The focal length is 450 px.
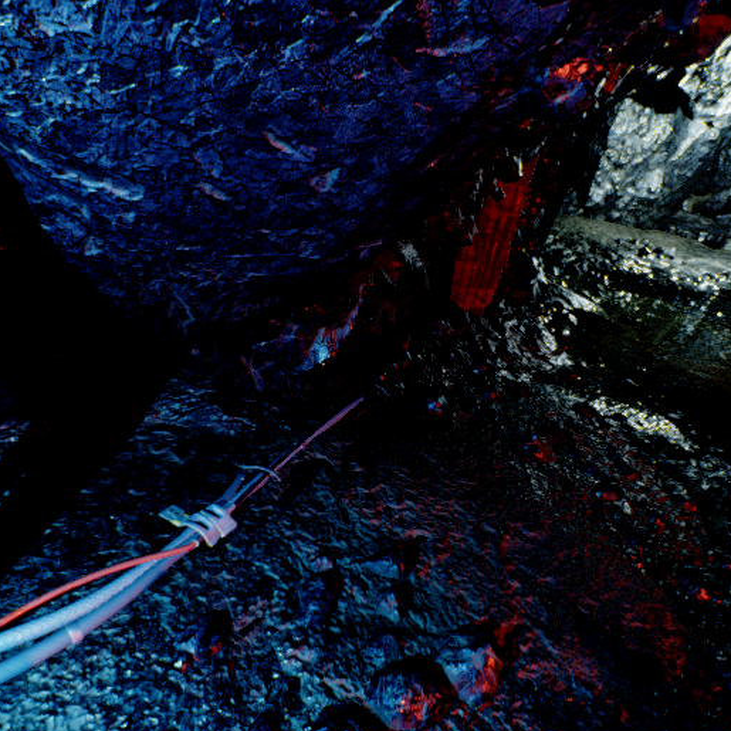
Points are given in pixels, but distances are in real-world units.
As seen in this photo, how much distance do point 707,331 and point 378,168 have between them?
7.96 m

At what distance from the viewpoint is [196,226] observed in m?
1.86

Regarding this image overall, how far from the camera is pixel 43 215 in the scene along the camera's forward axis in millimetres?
1833

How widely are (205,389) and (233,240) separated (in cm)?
176

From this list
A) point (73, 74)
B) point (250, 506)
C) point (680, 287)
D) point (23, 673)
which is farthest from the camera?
point (680, 287)

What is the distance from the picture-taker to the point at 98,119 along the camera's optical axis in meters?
1.26

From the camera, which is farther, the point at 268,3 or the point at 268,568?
the point at 268,568

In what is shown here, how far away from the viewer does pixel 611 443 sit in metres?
3.88

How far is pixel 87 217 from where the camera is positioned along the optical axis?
1803mm

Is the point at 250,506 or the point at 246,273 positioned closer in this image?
the point at 246,273

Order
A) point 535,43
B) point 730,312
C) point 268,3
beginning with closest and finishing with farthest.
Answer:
1. point 268,3
2. point 535,43
3. point 730,312

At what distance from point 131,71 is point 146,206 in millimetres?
644

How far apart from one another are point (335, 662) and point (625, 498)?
7.94 feet

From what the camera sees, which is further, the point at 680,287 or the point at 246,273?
the point at 680,287

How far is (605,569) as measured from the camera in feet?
8.76

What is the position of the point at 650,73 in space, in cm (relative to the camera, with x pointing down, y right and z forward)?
(-225, 220, 347)

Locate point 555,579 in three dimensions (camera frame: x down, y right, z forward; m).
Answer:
(1.24, 1.10, 2.56)

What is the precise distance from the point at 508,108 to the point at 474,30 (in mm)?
345

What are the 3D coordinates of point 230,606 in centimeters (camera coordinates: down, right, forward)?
(116, -64, 218)

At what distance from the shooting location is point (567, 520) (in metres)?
2.99

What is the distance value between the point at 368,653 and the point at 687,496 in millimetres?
2825

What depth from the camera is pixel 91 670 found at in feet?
6.15

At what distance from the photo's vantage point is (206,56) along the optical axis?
1.07 m
